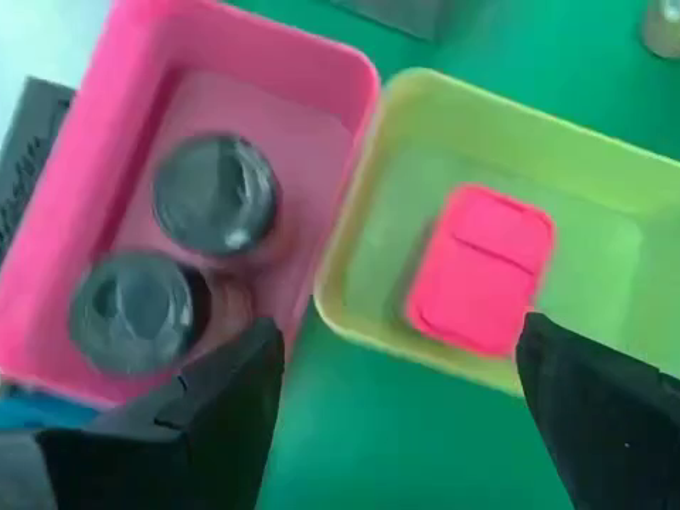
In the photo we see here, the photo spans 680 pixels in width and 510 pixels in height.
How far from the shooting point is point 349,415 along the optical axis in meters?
0.26

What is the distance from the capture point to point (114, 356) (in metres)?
0.16

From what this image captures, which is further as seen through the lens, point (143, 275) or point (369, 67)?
point (369, 67)

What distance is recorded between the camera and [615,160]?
0.22m

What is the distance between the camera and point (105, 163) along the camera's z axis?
0.790 feet

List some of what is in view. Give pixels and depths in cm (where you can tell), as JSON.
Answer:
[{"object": "pink tray", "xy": [82, 265]}, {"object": "magenta-pink box", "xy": [479, 269], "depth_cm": 18.5}]

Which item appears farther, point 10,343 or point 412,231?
point 412,231

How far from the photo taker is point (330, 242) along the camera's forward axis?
8.05 inches

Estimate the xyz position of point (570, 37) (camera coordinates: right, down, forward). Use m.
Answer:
(0.146, -0.138, 0.285)

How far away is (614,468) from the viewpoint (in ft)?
0.23

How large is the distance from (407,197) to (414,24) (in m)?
0.11

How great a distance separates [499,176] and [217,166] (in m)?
0.18

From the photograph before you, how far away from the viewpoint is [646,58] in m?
0.28

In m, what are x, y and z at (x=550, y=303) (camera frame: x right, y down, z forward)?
(0.125, 0.029, 0.266)

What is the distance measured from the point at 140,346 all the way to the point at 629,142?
0.969 ft

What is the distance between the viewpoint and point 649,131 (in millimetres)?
280

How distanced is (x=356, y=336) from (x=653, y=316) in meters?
0.17
